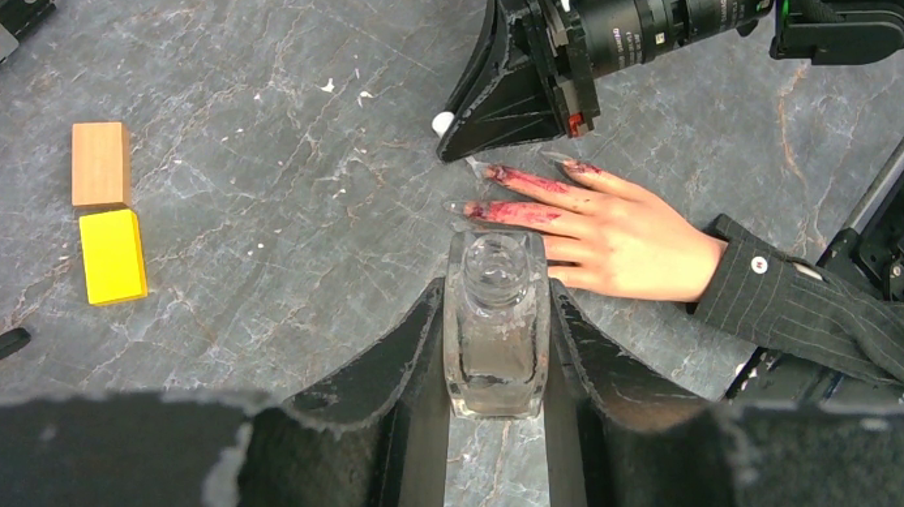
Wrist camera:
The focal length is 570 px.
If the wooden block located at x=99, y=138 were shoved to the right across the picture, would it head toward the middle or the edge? The middle.
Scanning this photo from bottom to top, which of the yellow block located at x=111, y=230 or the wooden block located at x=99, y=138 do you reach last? The wooden block.
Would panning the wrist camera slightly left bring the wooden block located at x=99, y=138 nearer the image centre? Yes.
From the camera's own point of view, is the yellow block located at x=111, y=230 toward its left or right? Left.
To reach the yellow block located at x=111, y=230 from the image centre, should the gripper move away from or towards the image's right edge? Away from.
